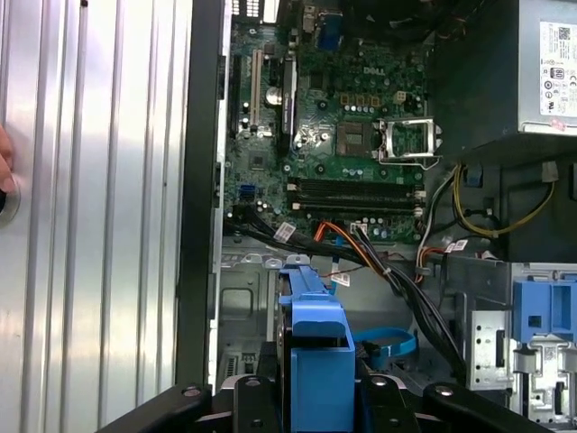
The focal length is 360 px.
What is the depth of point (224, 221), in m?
0.374
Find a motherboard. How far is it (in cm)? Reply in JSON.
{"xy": [313, 92], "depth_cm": 41.4}
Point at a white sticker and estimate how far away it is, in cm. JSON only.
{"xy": [557, 65], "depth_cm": 29.2}
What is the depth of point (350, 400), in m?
0.116
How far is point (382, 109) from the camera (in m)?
0.421
